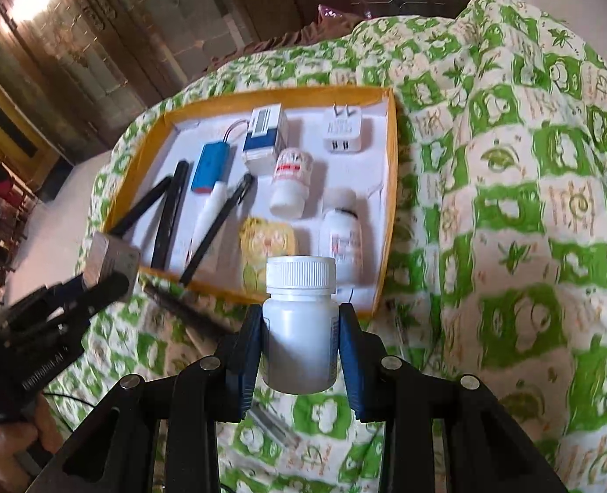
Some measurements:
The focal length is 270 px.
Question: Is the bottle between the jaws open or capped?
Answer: Capped

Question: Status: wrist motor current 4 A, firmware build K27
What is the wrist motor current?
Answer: 4 A

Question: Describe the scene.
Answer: A black gripper is in front of a shallow tray with a yellow-orange rim, lying on green and white patterned fabric. The tray holds various small items, and another black gripper reaches in from the left. Part of a hand shows at the lower left.

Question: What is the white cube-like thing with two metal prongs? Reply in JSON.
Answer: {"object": "plug-in charger"}

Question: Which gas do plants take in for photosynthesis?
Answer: Carbon dioxide

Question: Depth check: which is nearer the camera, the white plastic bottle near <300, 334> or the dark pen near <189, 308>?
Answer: white plastic bottle

